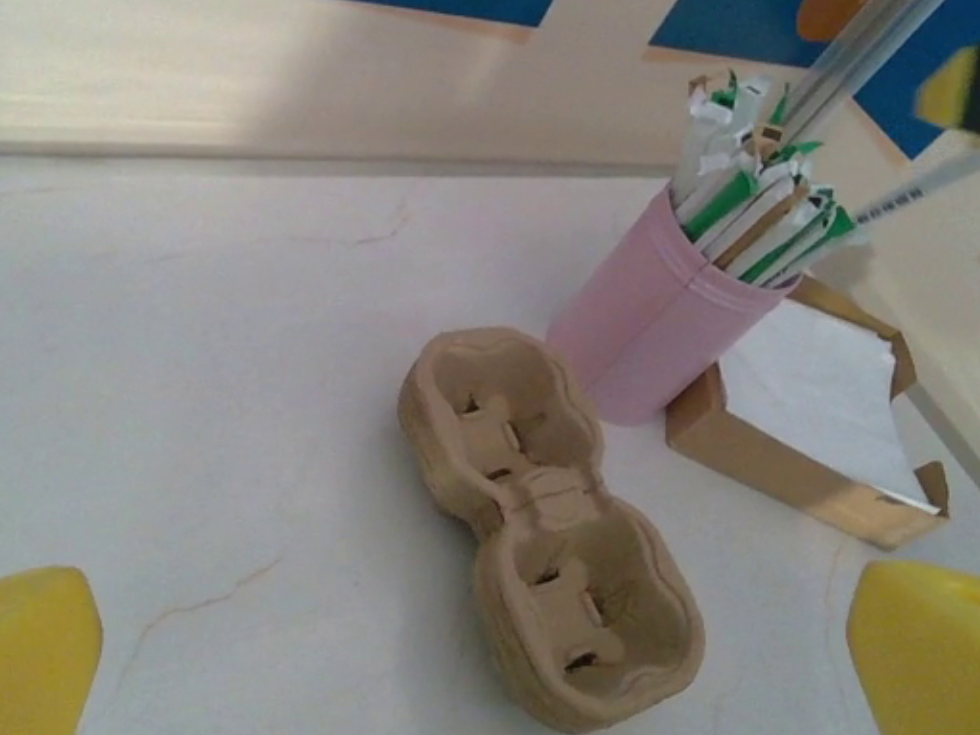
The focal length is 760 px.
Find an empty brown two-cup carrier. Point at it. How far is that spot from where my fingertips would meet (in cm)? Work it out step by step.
Where the fingertips would meet: pixel (472, 602), depth ≈ 9.4 cm
Empty brown two-cup carrier: pixel (545, 544), depth ≈ 39.1 cm
Forward = object depth - fingertip depth = 39.1 - 9.4 = 29.7 cm
Right of the fingertips ≈ 4.3 cm
Down from the fingertips ≈ 8.1 cm
Distance = √(forward² + right² + down²) = √(29.7² + 4.3² + 8.1²) = 31.1 cm
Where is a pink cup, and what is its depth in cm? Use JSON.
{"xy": [641, 323], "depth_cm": 48.4}
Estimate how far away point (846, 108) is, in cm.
81.3
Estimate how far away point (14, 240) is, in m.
0.442
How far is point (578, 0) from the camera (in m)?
0.591
